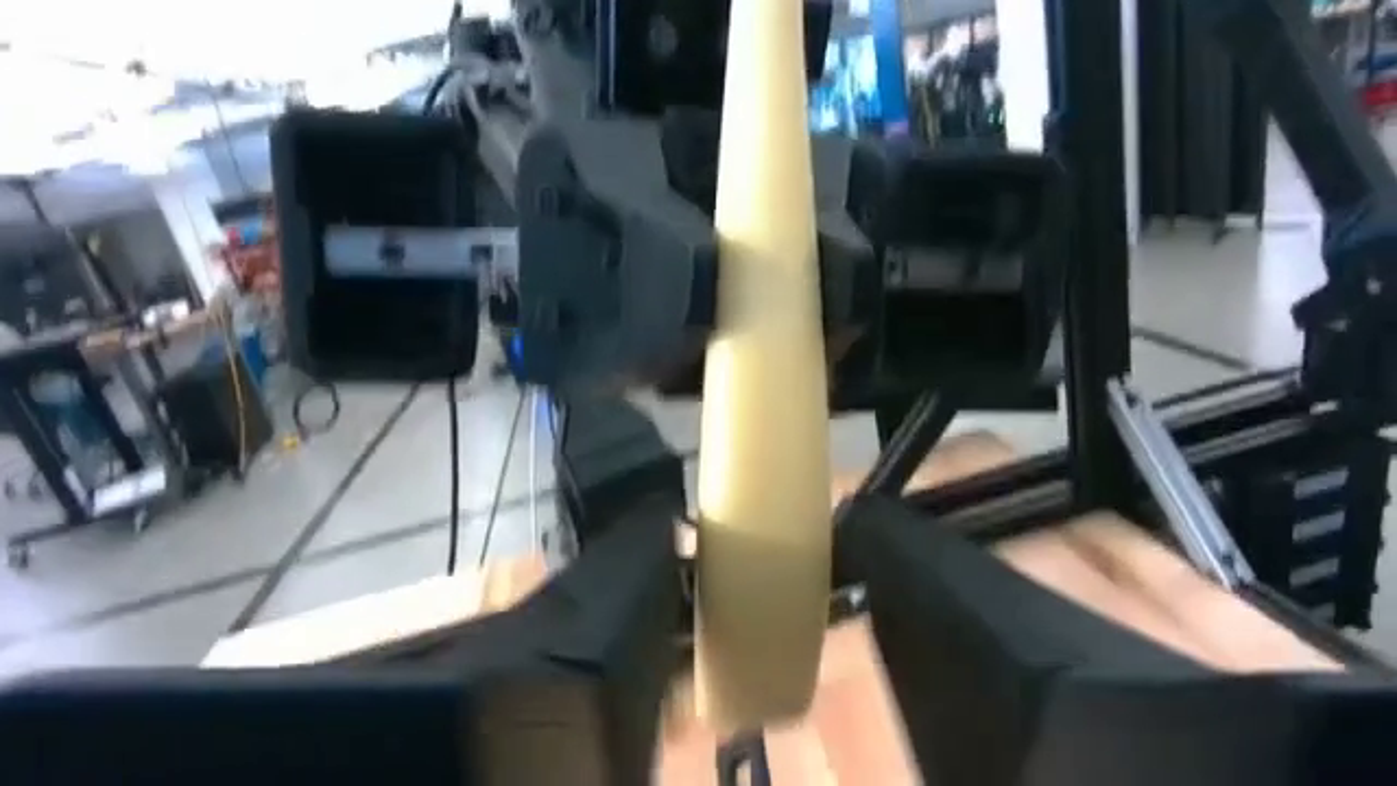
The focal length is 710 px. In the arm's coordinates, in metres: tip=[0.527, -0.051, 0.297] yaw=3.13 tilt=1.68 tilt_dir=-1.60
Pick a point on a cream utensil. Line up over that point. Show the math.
Cream utensil: pixel (762, 284)
Going straight down, the gripper lands at: (770, 522)
Offset right in the image ≈ 0.006 m
Offset up in the image ≈ -0.003 m
Image right, in the arm's axes = (cos(yaw), sin(yaw)) = (cos(3.13), sin(3.13)) = (-1.000, 0.012)
Image up, in the arm's axes = (-sin(yaw), cos(yaw)) = (-0.012, -1.000)
Move = offset right × image right + offset up × image up = 0.006 × (-1.000, 0.012) + (-0.003) × (-0.012, -1.000) = (-0.006, 0.003) m
Goal = tip + move = (0.527, -0.051) + (-0.006, 0.003) = (0.521, -0.048) m
Length of the move = √((-0.006)² + 0.003²) = 0.007 m
Lined up already (within 0.02 m)? 0.007 < 0.02, so yes
